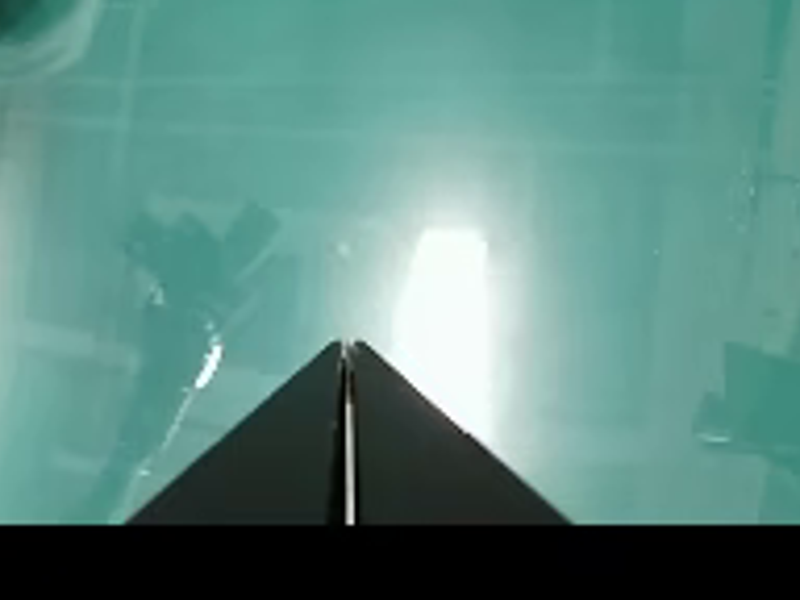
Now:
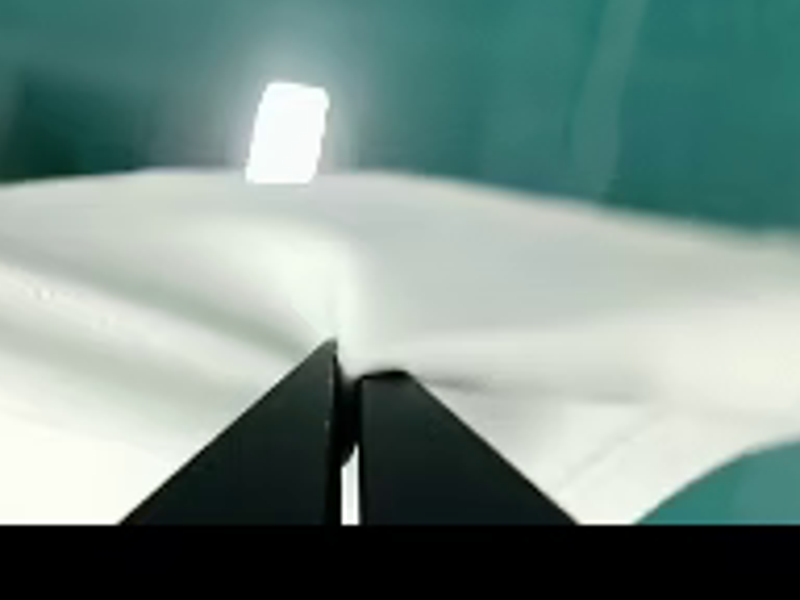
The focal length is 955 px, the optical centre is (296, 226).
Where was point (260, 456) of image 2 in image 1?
on the gripper
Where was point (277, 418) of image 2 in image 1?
on the gripper
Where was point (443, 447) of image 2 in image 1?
on the gripper
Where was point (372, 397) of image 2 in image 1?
on the gripper
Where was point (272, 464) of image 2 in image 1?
on the gripper
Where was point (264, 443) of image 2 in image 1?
on the gripper
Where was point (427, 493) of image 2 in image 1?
on the gripper
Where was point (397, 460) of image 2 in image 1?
on the gripper
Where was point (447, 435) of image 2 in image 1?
on the gripper
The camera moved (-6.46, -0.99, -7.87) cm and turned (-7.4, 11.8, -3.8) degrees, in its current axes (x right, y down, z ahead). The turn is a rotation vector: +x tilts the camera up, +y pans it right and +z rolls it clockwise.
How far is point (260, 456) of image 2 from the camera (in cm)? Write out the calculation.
Same point in image 1: it moves with the camera, so can't triangulate
Estimated depth: about 11.9 cm
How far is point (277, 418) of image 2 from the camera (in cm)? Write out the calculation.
Same point in image 1: it moves with the camera, so can't triangulate
Estimated depth: about 13.2 cm
